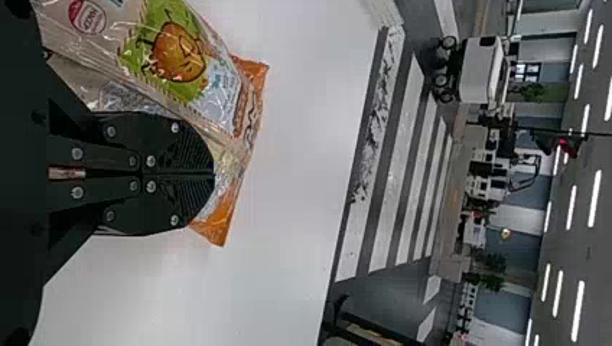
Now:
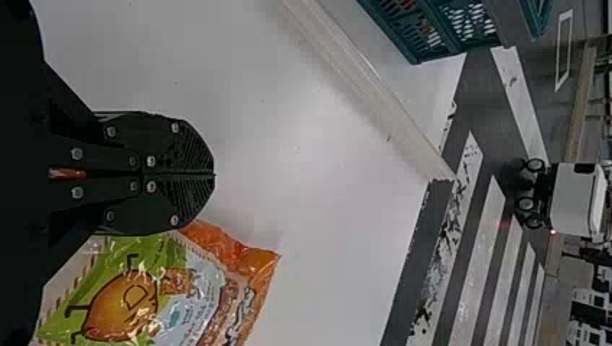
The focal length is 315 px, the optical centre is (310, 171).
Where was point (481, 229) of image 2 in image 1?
[404, 109]
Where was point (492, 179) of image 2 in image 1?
[413, 58]
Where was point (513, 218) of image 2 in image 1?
[429, 95]
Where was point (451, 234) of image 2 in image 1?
[380, 113]
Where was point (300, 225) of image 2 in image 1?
[287, 55]
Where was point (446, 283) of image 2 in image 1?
[378, 157]
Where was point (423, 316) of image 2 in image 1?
[361, 186]
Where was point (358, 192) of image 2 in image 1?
[327, 29]
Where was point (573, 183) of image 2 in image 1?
[478, 56]
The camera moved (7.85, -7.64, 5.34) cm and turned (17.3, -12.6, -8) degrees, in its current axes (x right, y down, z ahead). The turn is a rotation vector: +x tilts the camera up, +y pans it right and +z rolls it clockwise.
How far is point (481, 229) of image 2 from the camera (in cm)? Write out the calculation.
Same point in image 1: (404, 109)
Lens distortion: small
With the camera's turn undone = (404, 109) rotated by (-17.3, 12.6, 8) degrees = (487, 224)
Parallax in x = 487 − 481 = 6 px, too small to triangulate
Depth by eye ≈ 288.0 cm
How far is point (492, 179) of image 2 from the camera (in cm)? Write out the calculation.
Same point in image 1: (413, 58)
Lens distortion: small
With the camera's turn undone = (413, 58) rotated by (-17.3, 12.6, 8) degrees = (498, 172)
Parallax in y = 172 − 179 = -7 px, too small to triangulate
Depth by eye ≈ 302.5 cm
